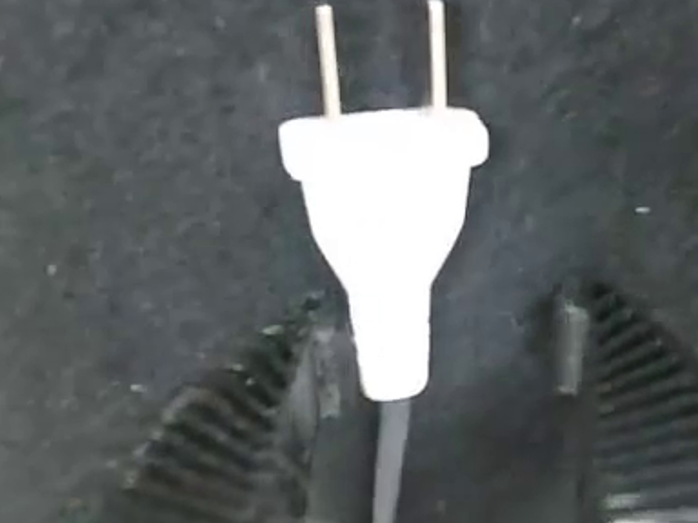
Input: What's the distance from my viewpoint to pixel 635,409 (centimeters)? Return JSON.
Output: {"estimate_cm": 9.5}
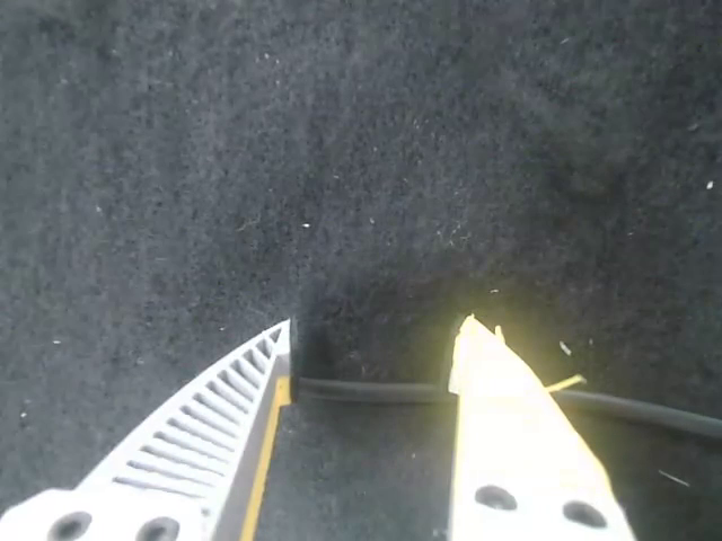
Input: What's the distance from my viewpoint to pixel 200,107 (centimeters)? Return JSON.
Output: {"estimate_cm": 12.7}
